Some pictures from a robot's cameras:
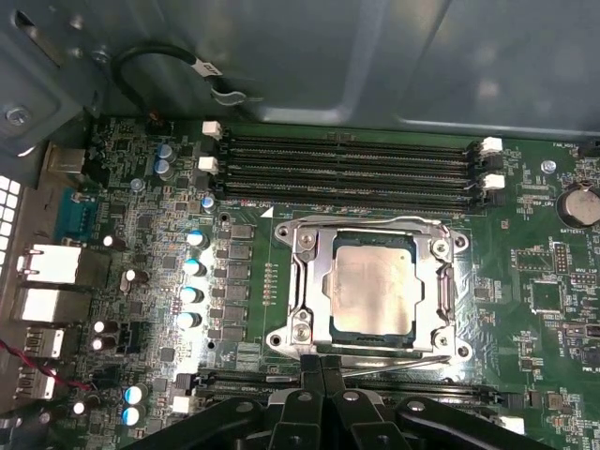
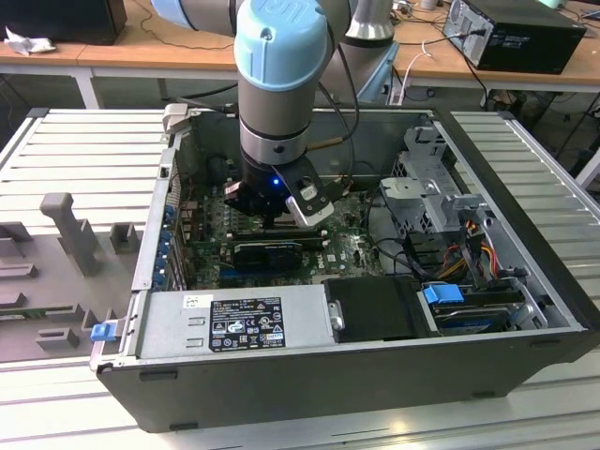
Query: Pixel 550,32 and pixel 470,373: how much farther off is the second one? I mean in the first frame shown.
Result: About 46 millimeters.
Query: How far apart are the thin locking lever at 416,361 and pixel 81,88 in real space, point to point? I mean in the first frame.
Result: About 199 millimeters.
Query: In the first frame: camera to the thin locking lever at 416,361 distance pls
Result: About 182 millimeters.
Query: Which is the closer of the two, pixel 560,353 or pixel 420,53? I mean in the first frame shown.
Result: Pixel 420,53.
